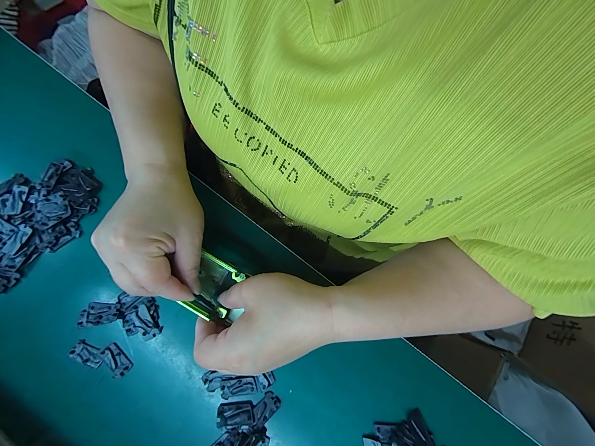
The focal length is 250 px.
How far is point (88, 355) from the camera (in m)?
0.25
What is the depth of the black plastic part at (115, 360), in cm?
25.4
